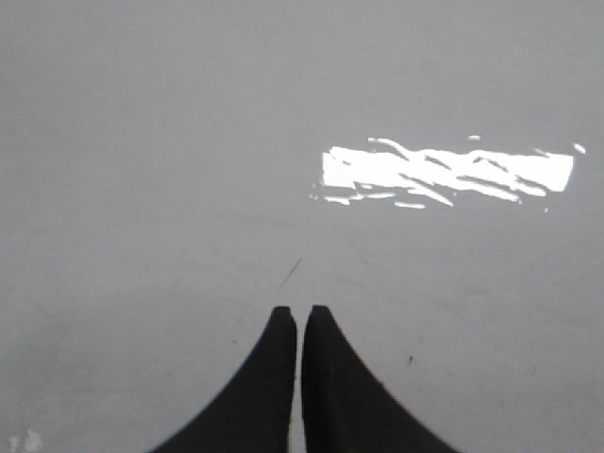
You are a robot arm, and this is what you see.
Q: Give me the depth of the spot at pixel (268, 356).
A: About 8.7 cm.
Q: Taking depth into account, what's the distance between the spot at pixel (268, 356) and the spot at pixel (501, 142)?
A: About 20.2 cm.
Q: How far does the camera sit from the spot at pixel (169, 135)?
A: About 23.5 cm.
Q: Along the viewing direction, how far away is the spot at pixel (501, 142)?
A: About 24.5 cm.
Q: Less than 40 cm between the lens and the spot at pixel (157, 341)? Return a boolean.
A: True
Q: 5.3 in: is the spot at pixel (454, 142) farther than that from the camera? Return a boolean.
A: True
